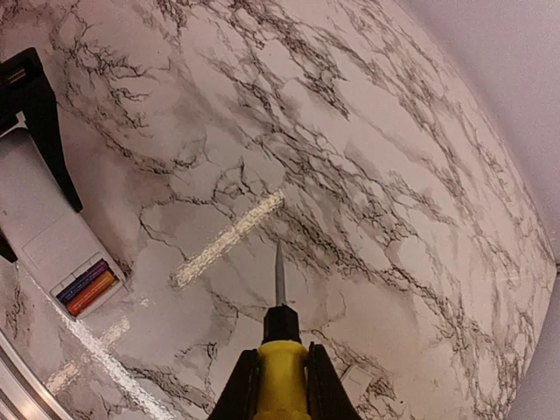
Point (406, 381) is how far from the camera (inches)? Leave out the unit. 10.5
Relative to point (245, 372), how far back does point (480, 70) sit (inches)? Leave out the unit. 14.1
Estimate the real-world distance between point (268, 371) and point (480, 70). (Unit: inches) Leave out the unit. 23.9
